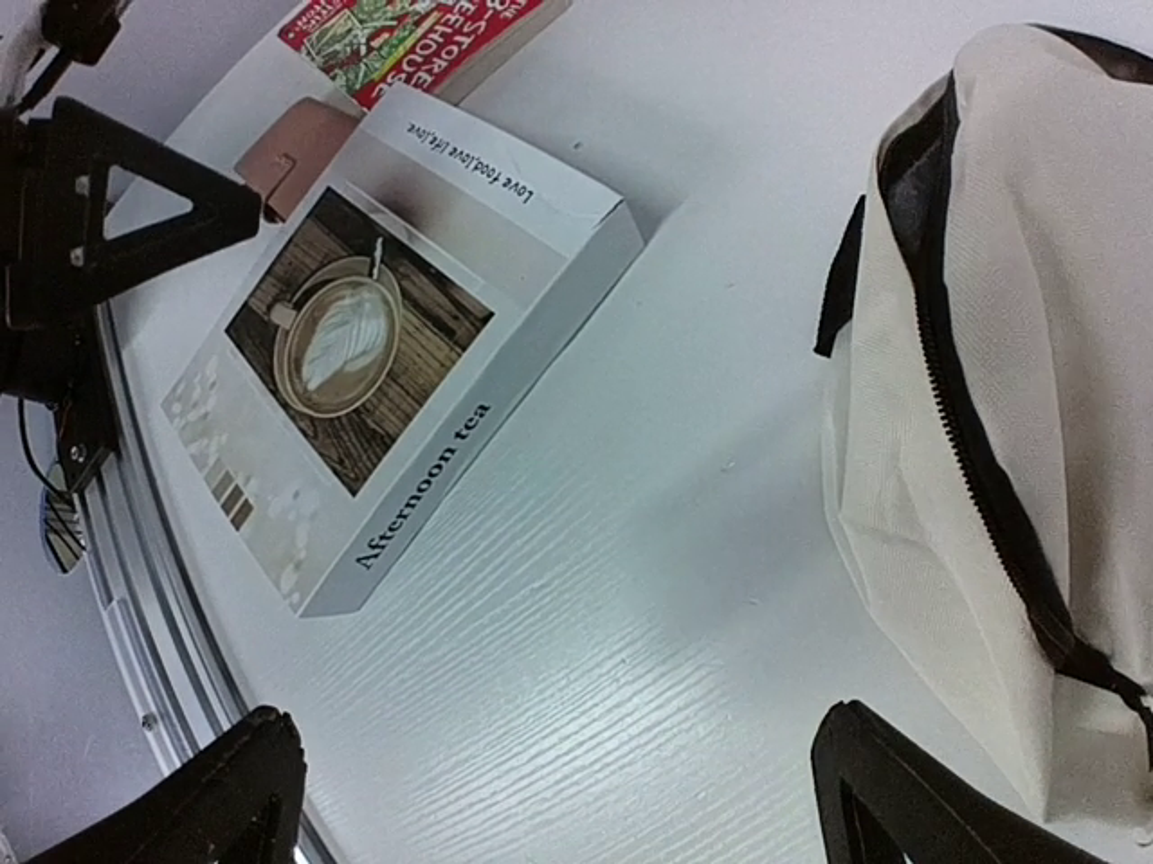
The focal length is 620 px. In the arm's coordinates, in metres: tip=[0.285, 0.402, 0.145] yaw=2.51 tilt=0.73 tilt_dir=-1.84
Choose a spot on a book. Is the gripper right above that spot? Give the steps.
Book: at (435, 45)
Where the gripper would land: (685, 638)
Gap right in the image ≈ -0.121 m
Gap up in the image ≈ 0.321 m
Image right, in the arm's axes = (cos(yaw), sin(yaw)) = (cos(2.51), sin(2.51)) = (-0.807, 0.590)
Image up, in the arm's axes = (-sin(yaw), cos(yaw)) = (-0.590, -0.807)
Move = gap right · image right + gap up · image up = -0.121 · (-0.807, 0.590) + 0.321 · (-0.590, -0.807) = (-0.092, -0.330) m
Target = tip + move = (0.285, 0.402) + (-0.092, -0.330) = (0.193, 0.072) m
Length of the move = √((-0.092)² + (-0.330)²) = 0.343 m
Lined up (within 0.02 m)? 0.343 ≥ 0.02, so no
